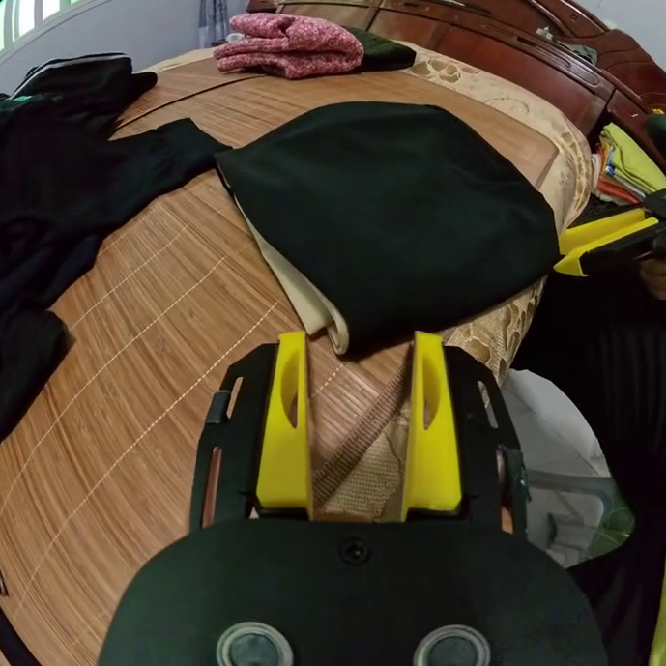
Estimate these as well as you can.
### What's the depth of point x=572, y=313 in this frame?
30.1 cm

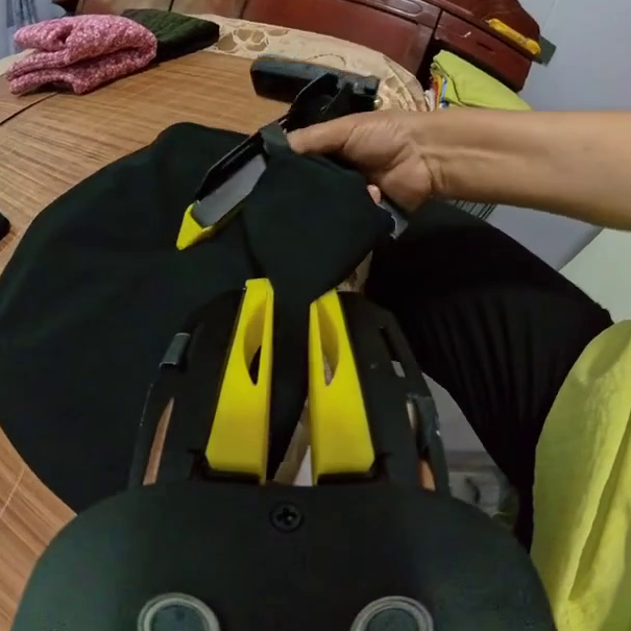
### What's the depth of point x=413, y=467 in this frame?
6.4 cm

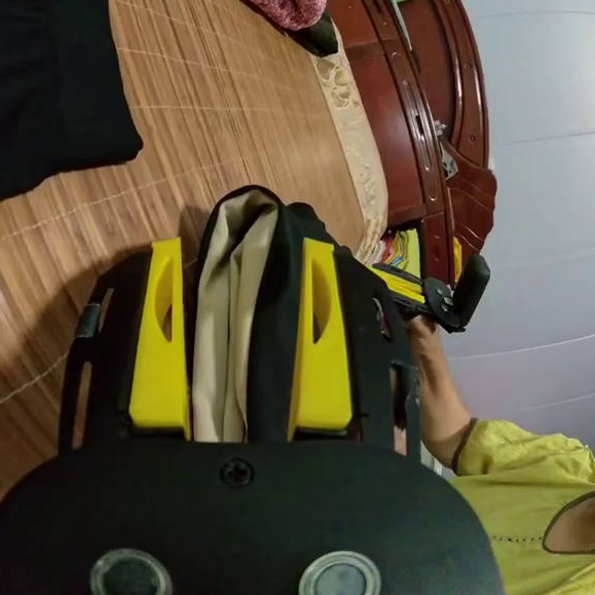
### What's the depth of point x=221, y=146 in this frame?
26.9 cm

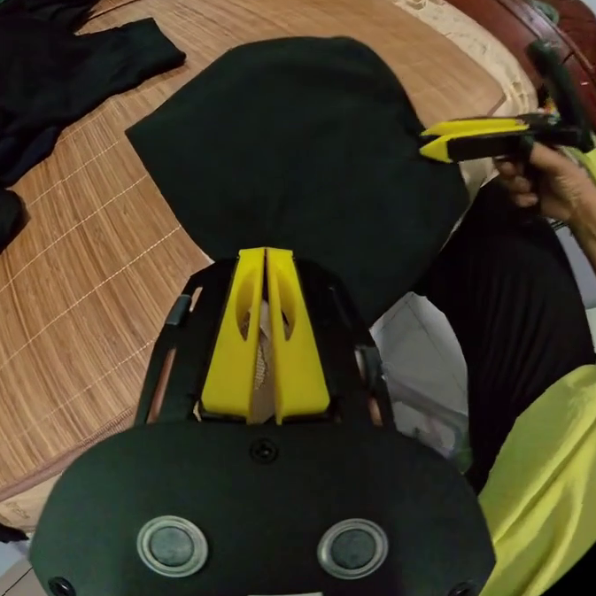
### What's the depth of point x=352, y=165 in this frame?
19.9 cm

